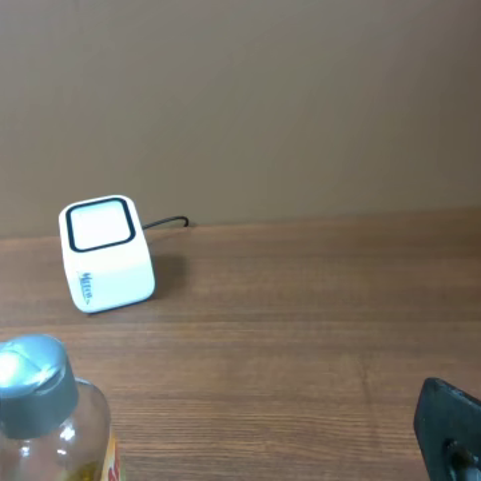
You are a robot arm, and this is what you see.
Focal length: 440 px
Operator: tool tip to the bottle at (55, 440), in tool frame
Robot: 5.5 centimeters left, 5.9 centimeters down and 3.9 centimeters forward
